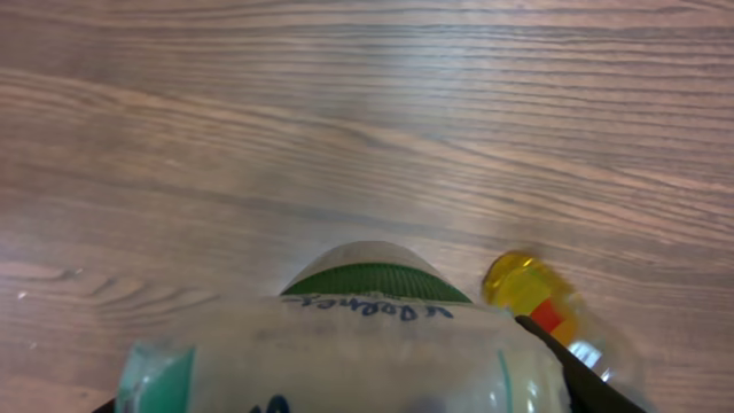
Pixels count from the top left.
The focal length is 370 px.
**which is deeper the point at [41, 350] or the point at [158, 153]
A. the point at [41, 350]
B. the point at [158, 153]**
A

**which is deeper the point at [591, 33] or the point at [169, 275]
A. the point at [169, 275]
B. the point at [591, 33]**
A

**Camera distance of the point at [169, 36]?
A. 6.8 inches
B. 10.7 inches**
B

